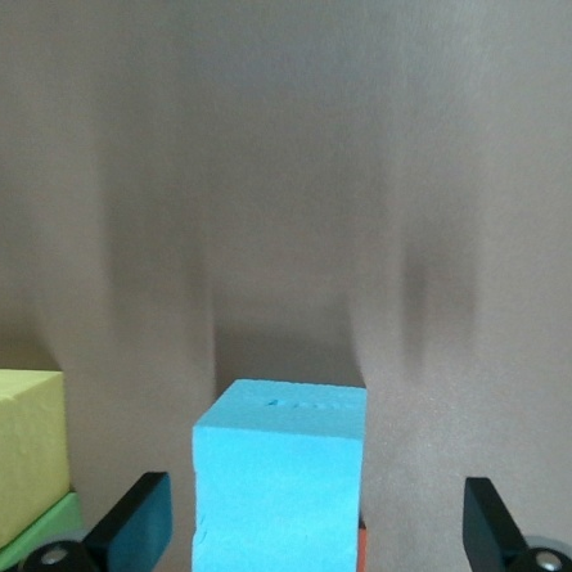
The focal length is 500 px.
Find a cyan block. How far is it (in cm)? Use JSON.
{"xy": [278, 444], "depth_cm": 15.6}
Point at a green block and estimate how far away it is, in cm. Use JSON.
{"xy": [61, 519], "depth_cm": 22.3}
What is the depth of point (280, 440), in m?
0.155
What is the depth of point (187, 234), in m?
0.215
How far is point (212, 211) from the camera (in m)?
0.213
